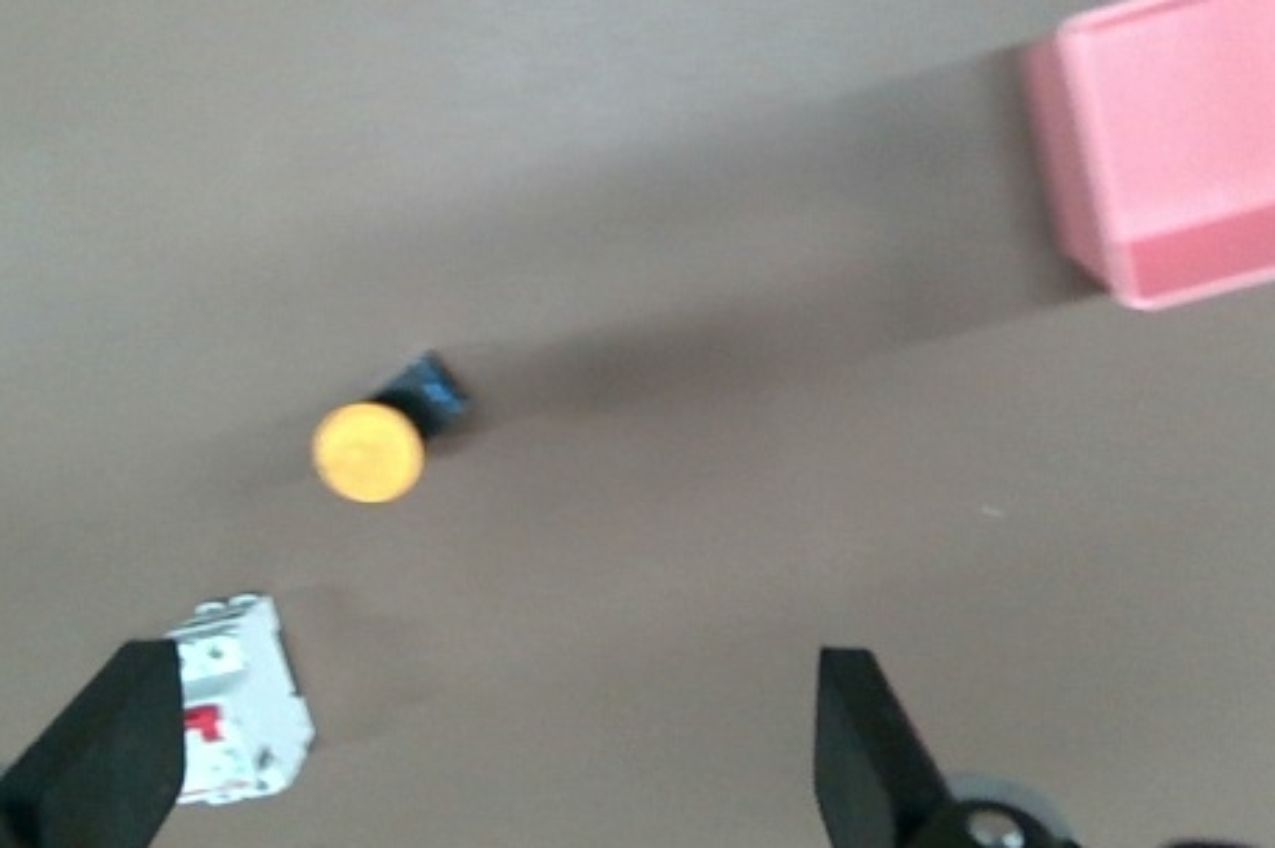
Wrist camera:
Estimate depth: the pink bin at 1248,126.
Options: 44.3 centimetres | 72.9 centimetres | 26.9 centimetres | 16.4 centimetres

44.3 centimetres

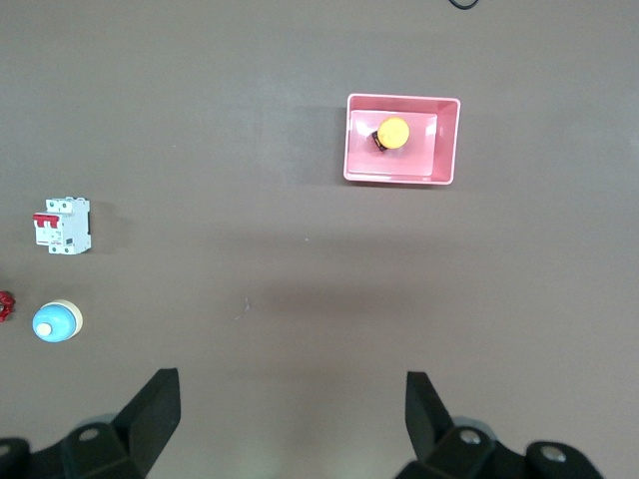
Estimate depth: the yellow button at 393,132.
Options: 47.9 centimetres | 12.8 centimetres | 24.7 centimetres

47.9 centimetres

